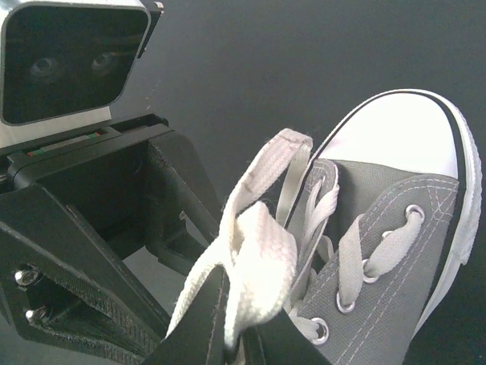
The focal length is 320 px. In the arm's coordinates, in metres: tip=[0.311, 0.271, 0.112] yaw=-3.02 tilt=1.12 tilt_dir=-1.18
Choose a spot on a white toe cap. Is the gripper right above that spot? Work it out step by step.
White toe cap: at (401, 131)
Spot straight below the gripper: (328, 327)
Offset right in the image ≈ 0.063 m
Offset up in the image ≈ 0.079 m
Image right, in the arm's axes = (cos(yaw), sin(yaw)) = (cos(-3.02), sin(-3.02)) = (-0.993, -0.121)
Image up, in the arm's axes = (-sin(yaw), cos(yaw)) = (0.121, -0.993)
Move = offset right × image right + offset up × image up = 0.063 × (-0.993, -0.121) + 0.079 × (0.121, -0.993) = (-0.053, -0.086) m
Goal = tip + move = (0.311, 0.271) + (-0.053, -0.086) = (0.258, 0.185) m
Length of the move = √((-0.053)² + (-0.086)²) = 0.101 m
Lined up (within 0.02 m)? 0.101 ≥ 0.02, so no
